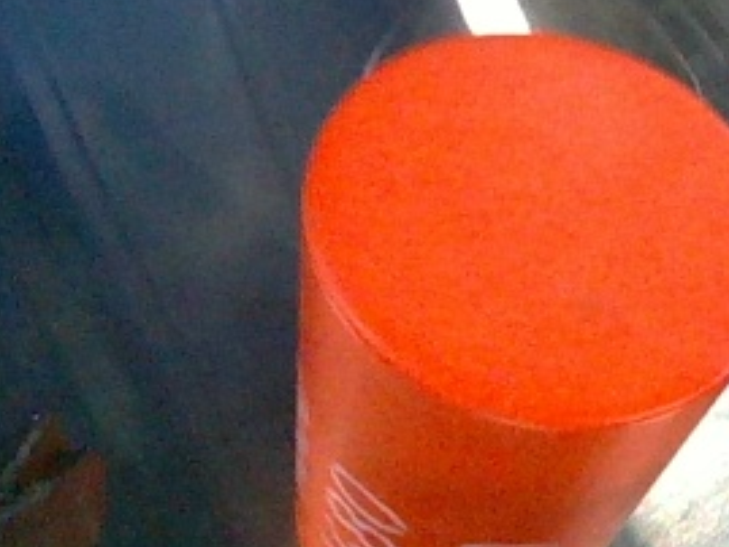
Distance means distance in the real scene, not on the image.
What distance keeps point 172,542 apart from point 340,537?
0.046 m

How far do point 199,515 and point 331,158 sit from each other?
0.094 m

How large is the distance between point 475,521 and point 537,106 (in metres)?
0.046

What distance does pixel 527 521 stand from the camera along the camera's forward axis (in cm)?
12.0

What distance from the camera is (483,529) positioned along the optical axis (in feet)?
0.406

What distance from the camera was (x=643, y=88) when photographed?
0.383 ft

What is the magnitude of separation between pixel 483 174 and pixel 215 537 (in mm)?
98

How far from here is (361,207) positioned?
0.107 metres

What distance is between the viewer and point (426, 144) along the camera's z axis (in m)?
0.111

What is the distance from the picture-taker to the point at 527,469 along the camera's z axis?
0.107 m

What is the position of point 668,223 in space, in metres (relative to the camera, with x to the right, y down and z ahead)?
(0.030, -0.005, 0.107)

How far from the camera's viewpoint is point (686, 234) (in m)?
0.106

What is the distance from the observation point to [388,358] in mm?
100

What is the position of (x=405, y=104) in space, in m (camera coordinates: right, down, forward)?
(0.004, -0.018, 0.114)

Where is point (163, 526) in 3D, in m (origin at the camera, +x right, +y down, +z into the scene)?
(-0.033, 0.041, 0.184)

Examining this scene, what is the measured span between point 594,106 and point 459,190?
19 mm

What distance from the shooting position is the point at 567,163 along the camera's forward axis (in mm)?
110
